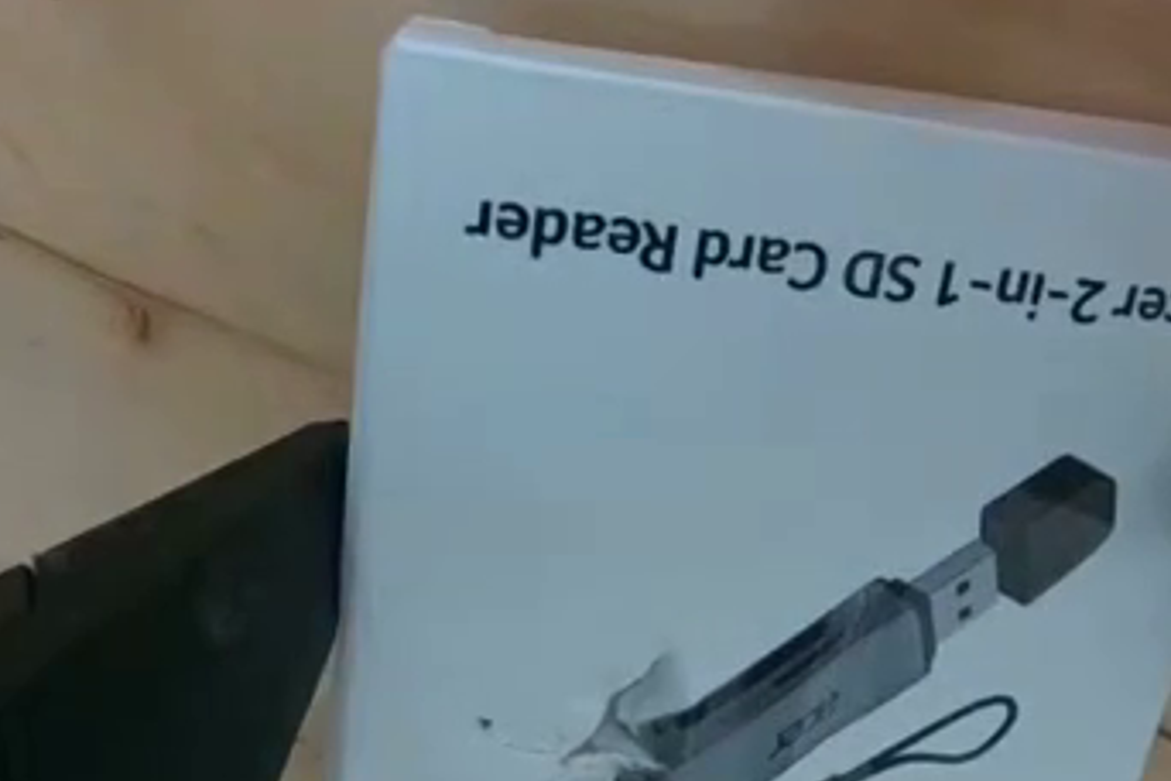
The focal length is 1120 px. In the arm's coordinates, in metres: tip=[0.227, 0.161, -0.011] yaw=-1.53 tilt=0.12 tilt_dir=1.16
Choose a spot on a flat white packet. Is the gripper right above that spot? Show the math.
Flat white packet: at (806, 467)
Spot straight below the gripper: (808, 484)
Gap right in the image ≈ -0.001 m
Gap up in the image ≈ 0.004 m
Image right, in the arm's axes = (cos(yaw), sin(yaw)) = (cos(-1.53), sin(-1.53)) = (0.041, -0.999)
Image up, in the arm's axes = (-sin(yaw), cos(yaw)) = (0.999, 0.041)
Move = gap right × image right + gap up × image up = -0.001 × (0.041, -0.999) + 0.004 × (0.999, 0.041) = (0.004, 0.001) m
Goal = tip + move = (0.227, 0.161) + (0.004, 0.001) = (0.231, 0.162) m
Length of the move = √(0.004² + 0.001²) = 0.004 m
Lined up (within 0.02 m)? 0.004 < 0.02, so yes
